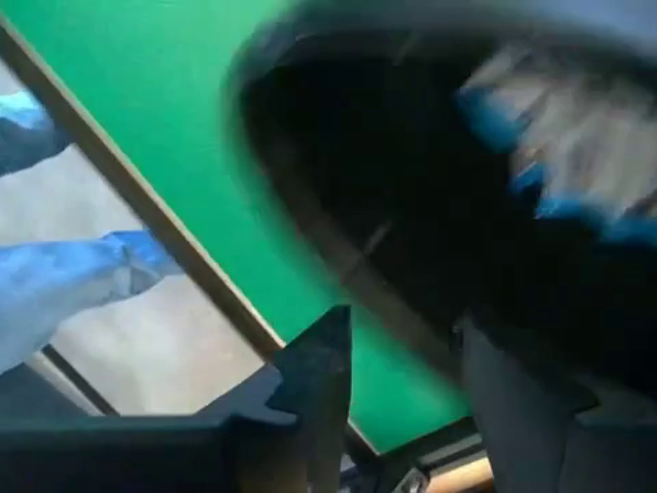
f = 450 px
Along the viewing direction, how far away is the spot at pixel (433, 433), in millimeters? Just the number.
305
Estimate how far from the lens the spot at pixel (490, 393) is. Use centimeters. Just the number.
8.1
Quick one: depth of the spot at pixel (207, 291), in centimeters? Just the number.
31.8
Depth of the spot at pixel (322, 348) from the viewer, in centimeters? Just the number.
7.8
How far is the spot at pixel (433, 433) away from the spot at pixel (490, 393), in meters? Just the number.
0.250
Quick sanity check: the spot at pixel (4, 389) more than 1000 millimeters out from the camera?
yes
